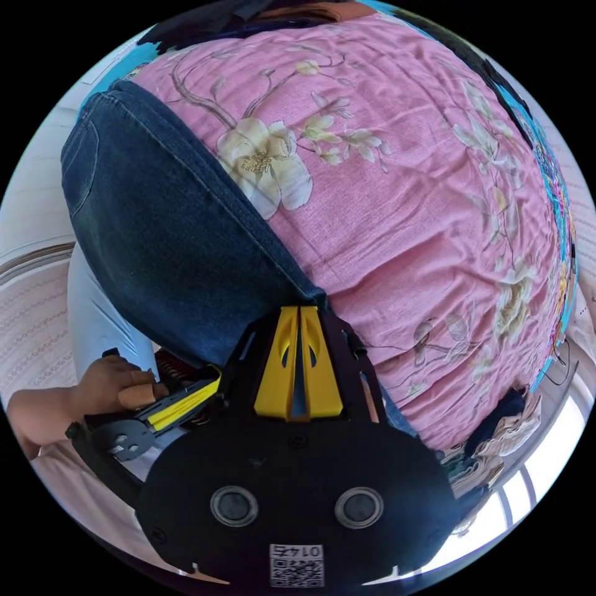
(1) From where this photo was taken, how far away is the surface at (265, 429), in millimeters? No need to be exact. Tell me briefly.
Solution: 47 millimetres or so.
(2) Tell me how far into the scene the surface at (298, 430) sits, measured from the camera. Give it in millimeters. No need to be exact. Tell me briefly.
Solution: It's roughly 47 millimetres from the lens.
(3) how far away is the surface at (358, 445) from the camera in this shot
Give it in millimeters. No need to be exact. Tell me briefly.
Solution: Somewhere near 42 millimetres.
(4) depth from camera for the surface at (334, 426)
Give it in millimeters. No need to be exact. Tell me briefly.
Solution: Depth: 48 millimetres.
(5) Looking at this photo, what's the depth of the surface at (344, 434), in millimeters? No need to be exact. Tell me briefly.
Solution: Around 45 millimetres.
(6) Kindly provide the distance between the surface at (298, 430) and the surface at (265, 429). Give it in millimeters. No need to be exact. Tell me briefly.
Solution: Somewhere around 11 millimetres.
